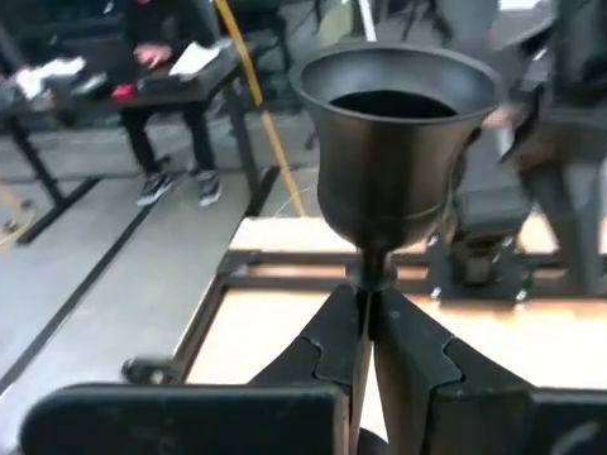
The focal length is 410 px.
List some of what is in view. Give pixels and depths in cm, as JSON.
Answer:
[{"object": "candle stick holder", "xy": [396, 149], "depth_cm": 7.4}]

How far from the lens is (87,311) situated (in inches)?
79.60

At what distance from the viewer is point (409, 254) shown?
607 mm

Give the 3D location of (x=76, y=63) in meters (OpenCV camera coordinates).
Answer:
(-1.194, -0.864, 2.213)

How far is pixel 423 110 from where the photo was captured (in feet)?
0.300

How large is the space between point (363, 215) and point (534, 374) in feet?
1.545

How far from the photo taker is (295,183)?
2.553 meters

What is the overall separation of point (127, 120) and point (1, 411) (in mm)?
1620

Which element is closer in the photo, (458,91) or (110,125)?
(458,91)

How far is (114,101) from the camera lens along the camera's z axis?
190.5 cm

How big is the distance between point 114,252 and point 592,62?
253.0 centimetres

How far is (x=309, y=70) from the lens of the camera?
0.087 meters

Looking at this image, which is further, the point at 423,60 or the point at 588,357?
the point at 588,357

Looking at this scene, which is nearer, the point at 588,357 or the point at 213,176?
the point at 588,357

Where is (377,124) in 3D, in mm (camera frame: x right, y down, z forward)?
(13, -18, 71)

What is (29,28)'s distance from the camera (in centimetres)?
280.1

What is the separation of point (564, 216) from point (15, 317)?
249.6 cm

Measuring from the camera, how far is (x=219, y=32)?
7.789 ft
